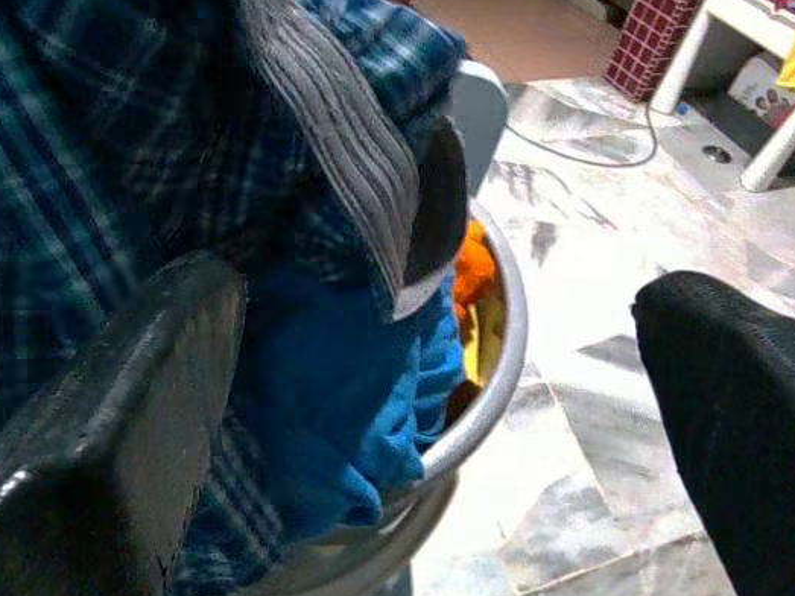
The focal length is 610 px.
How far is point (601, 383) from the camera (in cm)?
110.2
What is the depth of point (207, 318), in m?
0.083
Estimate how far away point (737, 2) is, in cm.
157.0
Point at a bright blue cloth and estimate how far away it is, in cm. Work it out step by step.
Position in the image: (342, 391)
Opposite edges: (336, 523), (356, 285)
Size in the image = sqrt((356 - 336)**2 + (523 - 285)**2) = 239 px
True size ~ 9.6 cm
Distance from the camera = focal length * true size / size in the image = 610 * 9.6 / 239 = 24.5 cm
